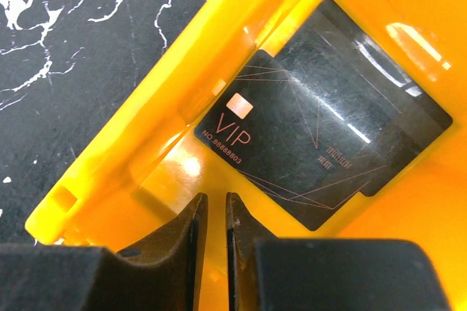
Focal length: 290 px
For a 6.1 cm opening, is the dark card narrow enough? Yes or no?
No
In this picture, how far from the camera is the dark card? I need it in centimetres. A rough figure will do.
14 cm.
